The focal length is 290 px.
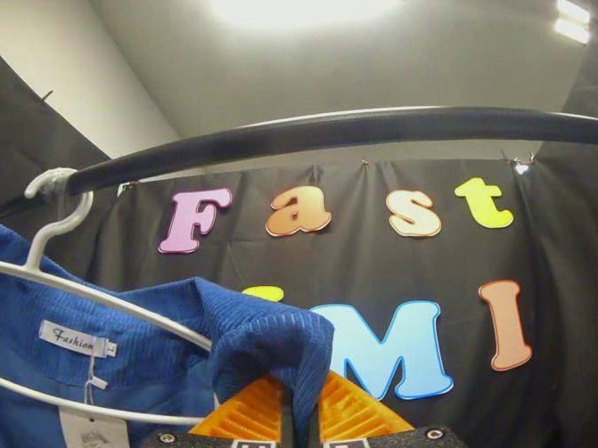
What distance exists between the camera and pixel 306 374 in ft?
0.334

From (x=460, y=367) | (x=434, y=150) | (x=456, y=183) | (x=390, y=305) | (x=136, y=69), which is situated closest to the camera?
(x=460, y=367)

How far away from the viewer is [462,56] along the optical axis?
1.505 meters

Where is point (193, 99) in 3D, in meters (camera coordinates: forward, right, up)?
(2.080, -0.880, 1.195)

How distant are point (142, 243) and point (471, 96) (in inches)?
103.56

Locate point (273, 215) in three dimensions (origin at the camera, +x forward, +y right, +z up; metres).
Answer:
(1.008, -0.091, 0.032)

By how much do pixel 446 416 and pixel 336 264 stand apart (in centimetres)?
56.6

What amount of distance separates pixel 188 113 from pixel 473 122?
8.583 feet

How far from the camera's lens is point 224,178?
119.2 centimetres

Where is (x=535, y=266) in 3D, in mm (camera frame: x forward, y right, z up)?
(652, 733, -142)

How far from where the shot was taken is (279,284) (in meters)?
0.802

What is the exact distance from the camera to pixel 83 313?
14.0 centimetres

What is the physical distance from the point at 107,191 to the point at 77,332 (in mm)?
1309

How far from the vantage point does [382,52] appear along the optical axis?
1.631 meters

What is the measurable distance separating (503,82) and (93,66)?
314.4 centimetres

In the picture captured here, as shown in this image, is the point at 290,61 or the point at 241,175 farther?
the point at 290,61

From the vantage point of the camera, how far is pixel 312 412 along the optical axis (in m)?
0.087

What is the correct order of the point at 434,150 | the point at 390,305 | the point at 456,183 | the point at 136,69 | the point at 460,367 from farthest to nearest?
the point at 434,150
the point at 136,69
the point at 456,183
the point at 390,305
the point at 460,367

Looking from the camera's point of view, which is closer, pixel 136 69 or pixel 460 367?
pixel 460 367

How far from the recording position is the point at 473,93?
6.057 feet

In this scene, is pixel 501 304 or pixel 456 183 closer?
pixel 501 304

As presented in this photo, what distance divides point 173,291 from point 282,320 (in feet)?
0.305

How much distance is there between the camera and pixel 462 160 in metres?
1.077
